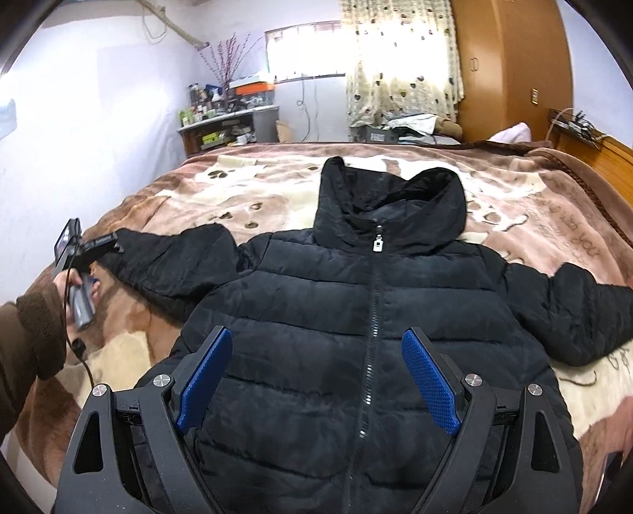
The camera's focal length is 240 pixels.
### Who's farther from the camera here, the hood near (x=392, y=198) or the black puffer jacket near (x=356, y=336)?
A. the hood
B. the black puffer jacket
A.

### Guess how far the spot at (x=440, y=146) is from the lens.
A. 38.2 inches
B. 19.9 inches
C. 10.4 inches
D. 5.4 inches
A.

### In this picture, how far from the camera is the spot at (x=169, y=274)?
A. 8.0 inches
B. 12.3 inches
B.

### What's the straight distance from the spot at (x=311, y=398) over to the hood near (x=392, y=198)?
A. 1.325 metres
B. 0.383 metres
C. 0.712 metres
B.

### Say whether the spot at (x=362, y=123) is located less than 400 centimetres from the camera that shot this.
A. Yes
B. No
A.

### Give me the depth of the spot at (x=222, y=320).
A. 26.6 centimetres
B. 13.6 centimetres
A.

